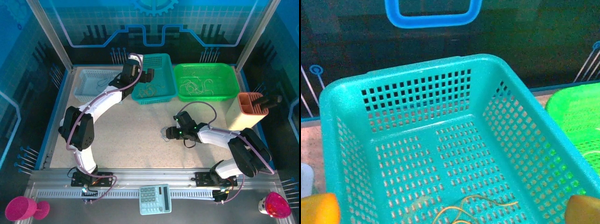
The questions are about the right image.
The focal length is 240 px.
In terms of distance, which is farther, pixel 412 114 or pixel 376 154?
pixel 412 114

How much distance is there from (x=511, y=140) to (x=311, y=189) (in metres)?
0.258

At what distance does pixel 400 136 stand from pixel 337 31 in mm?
174

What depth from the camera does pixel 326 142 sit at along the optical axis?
0.246m

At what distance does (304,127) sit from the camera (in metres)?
0.386

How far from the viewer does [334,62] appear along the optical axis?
34.6 centimetres

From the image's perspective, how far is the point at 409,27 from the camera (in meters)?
0.338

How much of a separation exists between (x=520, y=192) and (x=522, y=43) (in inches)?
9.76

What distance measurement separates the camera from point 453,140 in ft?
1.253

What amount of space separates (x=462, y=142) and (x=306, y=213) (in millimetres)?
313

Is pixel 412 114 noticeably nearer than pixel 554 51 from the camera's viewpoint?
Yes

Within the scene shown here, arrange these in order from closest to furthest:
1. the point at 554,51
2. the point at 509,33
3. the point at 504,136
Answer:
the point at 504,136 < the point at 509,33 < the point at 554,51

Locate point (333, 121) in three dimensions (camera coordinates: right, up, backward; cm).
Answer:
(-13.4, -1.1, -26.8)

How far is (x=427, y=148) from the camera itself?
36.7cm

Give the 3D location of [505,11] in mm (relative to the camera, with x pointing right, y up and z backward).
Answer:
(83, 150, -361)

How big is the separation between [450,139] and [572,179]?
186 millimetres

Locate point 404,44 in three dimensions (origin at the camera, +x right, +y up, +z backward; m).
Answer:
(-0.068, 0.101, -0.355)

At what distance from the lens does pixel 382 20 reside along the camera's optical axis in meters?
0.321

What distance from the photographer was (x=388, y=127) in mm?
372

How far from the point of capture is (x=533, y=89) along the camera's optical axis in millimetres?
506

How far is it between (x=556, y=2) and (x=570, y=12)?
0.039 metres

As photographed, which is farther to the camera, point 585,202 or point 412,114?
point 412,114

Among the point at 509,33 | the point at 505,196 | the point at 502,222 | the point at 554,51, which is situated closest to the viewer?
the point at 502,222
